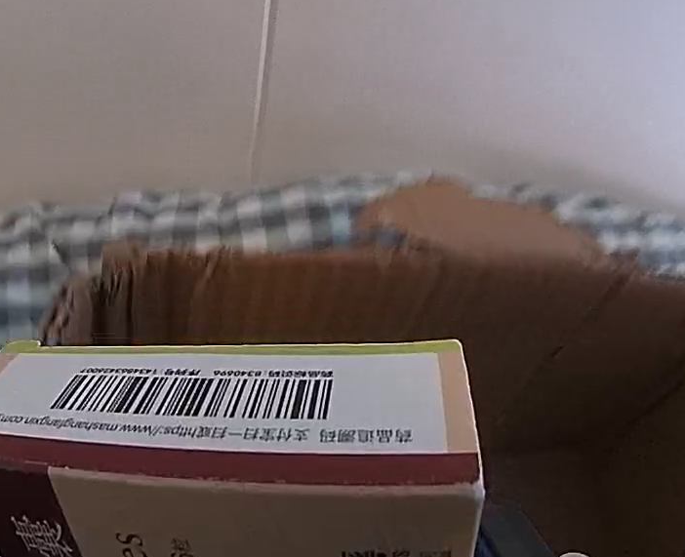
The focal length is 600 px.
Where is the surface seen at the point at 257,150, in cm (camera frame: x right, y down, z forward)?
(-4.2, -6.5, 29.9)

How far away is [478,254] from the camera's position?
0.182 m

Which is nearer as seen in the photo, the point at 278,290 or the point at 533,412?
the point at 278,290

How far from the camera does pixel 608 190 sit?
0.352 m

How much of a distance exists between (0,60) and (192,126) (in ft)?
0.339

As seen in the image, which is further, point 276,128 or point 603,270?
point 276,128

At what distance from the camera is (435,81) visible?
0.296 meters

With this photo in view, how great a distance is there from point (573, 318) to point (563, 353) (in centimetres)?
2.3

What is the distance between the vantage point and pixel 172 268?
159 mm

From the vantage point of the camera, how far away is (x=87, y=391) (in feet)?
0.260

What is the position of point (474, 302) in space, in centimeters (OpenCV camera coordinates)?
(4.3, 0.8, 19.2)

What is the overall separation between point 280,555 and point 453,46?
27.3 cm

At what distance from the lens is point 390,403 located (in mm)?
76

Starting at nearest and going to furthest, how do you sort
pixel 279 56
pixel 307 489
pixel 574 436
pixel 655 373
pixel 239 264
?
pixel 307 489 < pixel 239 264 < pixel 655 373 < pixel 279 56 < pixel 574 436

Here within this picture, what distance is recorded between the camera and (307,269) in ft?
0.553

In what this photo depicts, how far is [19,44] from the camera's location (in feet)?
0.796

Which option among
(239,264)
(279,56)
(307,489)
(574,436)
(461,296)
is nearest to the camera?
(307,489)

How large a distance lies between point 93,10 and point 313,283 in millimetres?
179

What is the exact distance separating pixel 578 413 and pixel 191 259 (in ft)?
0.671

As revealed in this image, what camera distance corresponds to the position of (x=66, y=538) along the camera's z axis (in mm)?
70

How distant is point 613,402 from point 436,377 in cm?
22.6

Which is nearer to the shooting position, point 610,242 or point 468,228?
point 468,228

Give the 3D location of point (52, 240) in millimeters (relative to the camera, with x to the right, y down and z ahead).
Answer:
(-127, -17, 242)
